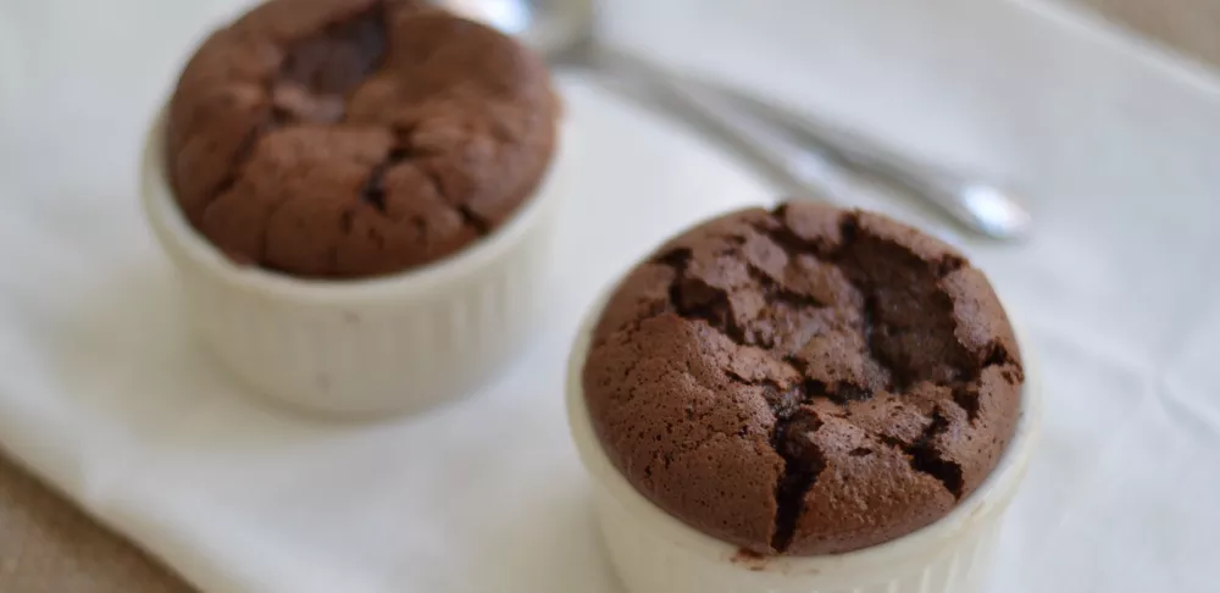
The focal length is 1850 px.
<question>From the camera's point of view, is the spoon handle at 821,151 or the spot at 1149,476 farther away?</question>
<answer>The spoon handle at 821,151</answer>
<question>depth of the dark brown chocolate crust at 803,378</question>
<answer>13.3 inches</answer>
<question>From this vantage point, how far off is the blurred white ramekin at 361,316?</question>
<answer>14.4 inches</answer>
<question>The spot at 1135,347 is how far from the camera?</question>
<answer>15.5 inches</answer>
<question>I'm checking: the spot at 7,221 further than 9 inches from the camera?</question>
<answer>Yes</answer>
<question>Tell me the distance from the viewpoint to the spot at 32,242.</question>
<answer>16.1 inches</answer>
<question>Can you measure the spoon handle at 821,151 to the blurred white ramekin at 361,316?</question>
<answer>5.2 inches</answer>
